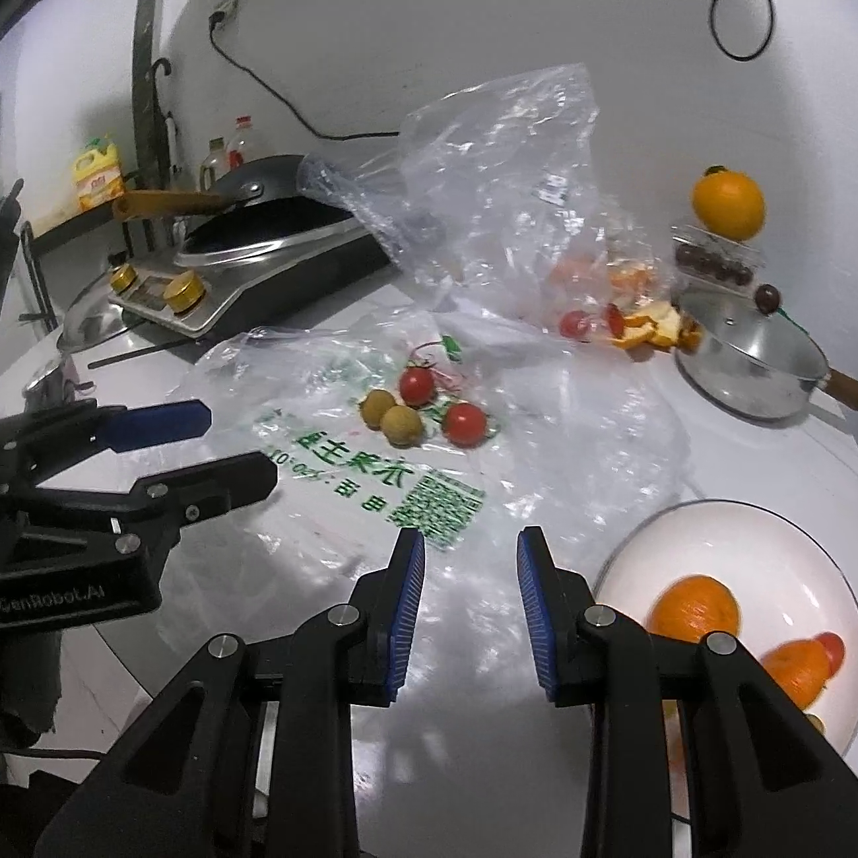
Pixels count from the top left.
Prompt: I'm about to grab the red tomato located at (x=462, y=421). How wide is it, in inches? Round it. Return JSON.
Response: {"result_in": 1}

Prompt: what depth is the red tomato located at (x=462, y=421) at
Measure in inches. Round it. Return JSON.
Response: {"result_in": 10}

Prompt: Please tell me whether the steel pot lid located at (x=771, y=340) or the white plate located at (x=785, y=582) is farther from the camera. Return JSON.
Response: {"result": "steel pot lid"}

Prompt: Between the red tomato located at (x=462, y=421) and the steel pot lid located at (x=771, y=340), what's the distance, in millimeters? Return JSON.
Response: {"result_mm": 330}

